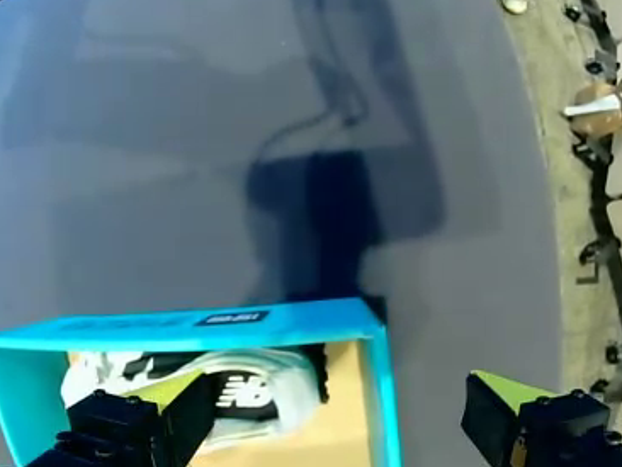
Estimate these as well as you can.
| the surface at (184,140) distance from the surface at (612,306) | 1.59 metres |
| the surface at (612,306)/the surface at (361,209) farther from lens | The surface at (612,306) |
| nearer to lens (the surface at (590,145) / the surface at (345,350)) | The surface at (345,350) |
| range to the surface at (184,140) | 0.37 metres |
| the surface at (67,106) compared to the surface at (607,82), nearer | The surface at (67,106) |
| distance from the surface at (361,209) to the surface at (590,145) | 1.27 metres |
